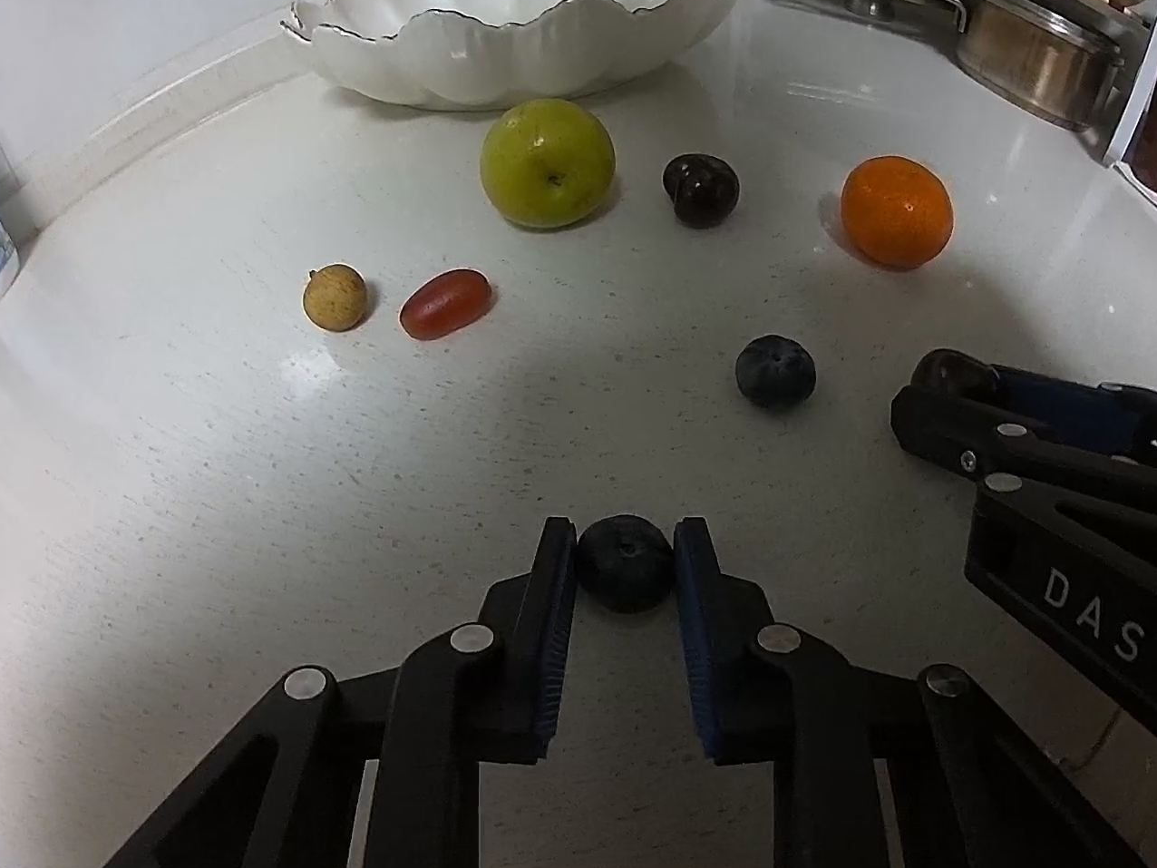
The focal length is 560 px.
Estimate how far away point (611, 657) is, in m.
0.114
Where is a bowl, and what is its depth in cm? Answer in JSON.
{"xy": [481, 27], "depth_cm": 18.9}
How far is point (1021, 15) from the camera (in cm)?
27.0
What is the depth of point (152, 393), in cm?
15.6
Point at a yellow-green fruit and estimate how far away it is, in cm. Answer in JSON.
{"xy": [547, 159], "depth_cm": 17.3}
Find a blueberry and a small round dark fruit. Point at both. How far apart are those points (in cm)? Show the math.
Blueberry: at (773, 367), depth: about 14.7 cm
Small round dark fruit: at (622, 555), depth: about 11.4 cm
Offset across the image: about 5.8 cm
Depth offset = 14.7 - 11.4 = 3.3 cm
Straight-line distance = sqrt(offset across the image^2 + depth offset^2) = sqrt(5.8^2 + 3.3^2) = 6.7 cm
